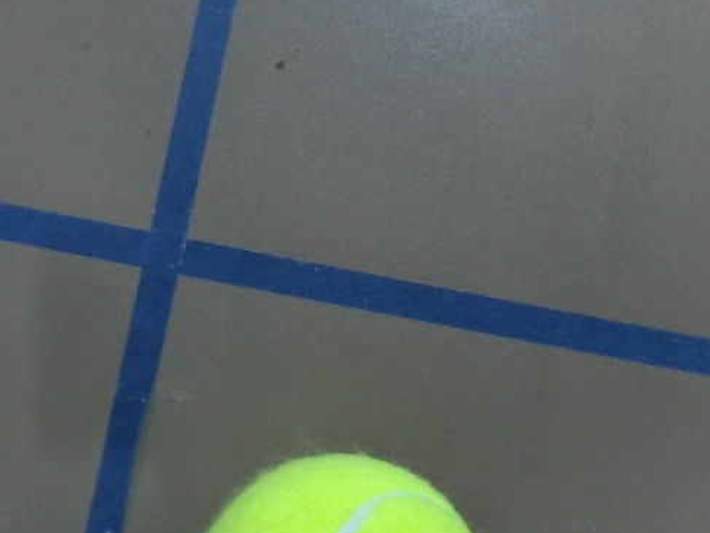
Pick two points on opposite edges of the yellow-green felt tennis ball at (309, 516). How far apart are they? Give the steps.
True size ~ 5.2 cm
Edge pixels: (220, 516), (458, 516)
Size in the image = 458 - 220 = 238 px
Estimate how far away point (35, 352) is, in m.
0.184
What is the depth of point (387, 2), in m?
0.190
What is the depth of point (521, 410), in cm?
18.5
